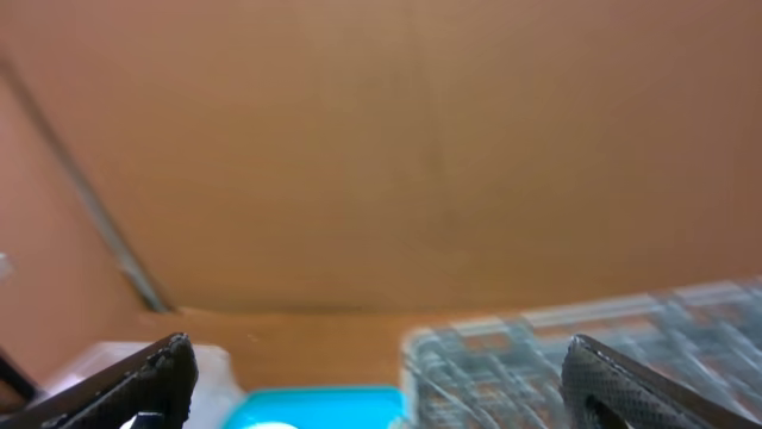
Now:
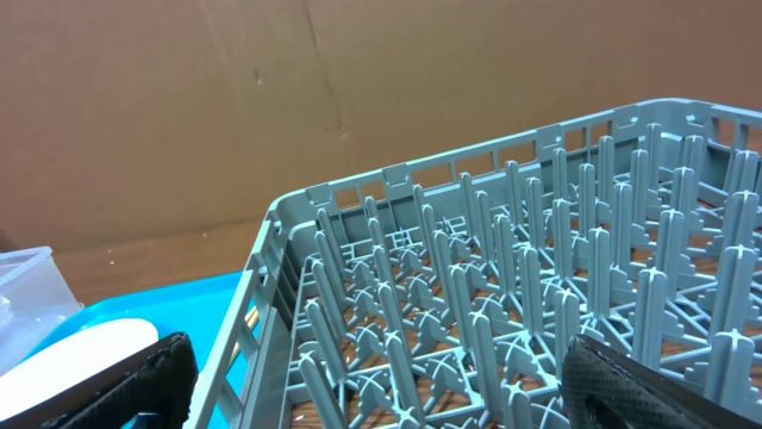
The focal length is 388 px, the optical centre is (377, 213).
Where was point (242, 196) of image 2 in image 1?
[364, 293]
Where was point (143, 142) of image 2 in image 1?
[285, 244]
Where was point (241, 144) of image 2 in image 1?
[368, 255]
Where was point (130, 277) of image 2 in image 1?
[273, 362]
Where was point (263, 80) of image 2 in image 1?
[394, 210]
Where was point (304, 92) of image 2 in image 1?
[430, 222]
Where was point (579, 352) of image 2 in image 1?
on the gripper
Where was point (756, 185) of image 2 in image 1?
out of view
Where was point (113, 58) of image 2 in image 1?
[269, 183]
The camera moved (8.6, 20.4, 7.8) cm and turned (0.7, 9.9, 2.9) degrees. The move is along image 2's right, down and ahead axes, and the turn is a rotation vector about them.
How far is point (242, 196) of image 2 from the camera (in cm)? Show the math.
Same point in image 1: (364, 293)
Lens distortion: small
With the camera's turn undone = (364, 293) rotated by (-0.7, -9.9, -2.9) degrees = (300, 302)
Parallax in y = 302 - 196 = 106 px
Pixels from centre = 302 - 213 = 89 px
Depth = (focal length × move down - pixels from centre × move ahead) / parallax = (388 × 20.4 - 89 × 7.8) / 106 = (7915.2 - 694.2) / 106 = 7221 / 106 = 68.1 cm
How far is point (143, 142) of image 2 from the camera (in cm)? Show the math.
Same point in image 1: (285, 244)
Lens distortion: small
With the camera's turn undone = (285, 244) rotated by (-0.7, -9.9, -2.9) degrees = (212, 257)
Parallax in y = 257 - 142 = 115 px
Pixels from centre = 257 - 213 = 44 px
Depth = (focal length × move down - pixels from centre × move ahead) / parallax = (388 × 20.4 - 44 × 7.8) / 115 = (7915.2 - 343.2) / 115 = 7572 / 115 = 65.8 cm
